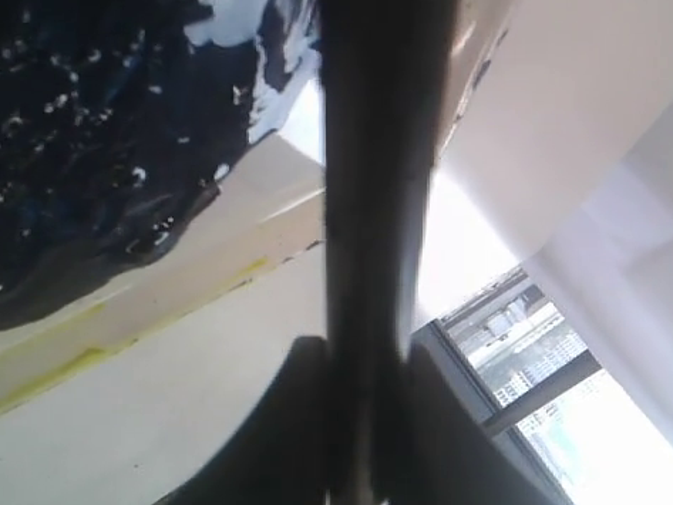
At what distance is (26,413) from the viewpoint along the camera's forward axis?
23.6 centimetres

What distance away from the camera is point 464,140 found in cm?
26.8

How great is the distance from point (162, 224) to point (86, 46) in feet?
0.226

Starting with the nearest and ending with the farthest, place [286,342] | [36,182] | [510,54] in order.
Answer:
1. [36,182]
2. [510,54]
3. [286,342]

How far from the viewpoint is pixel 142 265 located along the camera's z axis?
19.4 cm

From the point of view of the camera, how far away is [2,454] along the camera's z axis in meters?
0.254

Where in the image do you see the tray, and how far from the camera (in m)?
(104,344), 0.204 m

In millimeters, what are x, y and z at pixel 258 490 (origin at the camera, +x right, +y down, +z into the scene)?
(-8, 25, 76)

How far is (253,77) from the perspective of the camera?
0.156 metres

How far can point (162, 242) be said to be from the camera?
0.190 m

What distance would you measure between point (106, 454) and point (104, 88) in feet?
0.794

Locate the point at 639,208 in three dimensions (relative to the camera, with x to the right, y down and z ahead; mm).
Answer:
(245, -36, 558)

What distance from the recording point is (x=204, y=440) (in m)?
0.411

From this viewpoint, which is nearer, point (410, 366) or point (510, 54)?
point (410, 366)

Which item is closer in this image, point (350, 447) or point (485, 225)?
point (350, 447)

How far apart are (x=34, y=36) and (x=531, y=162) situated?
0.295m

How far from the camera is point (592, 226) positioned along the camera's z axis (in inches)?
23.73

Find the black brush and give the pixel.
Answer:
(380,145)

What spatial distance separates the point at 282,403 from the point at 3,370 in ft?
0.394
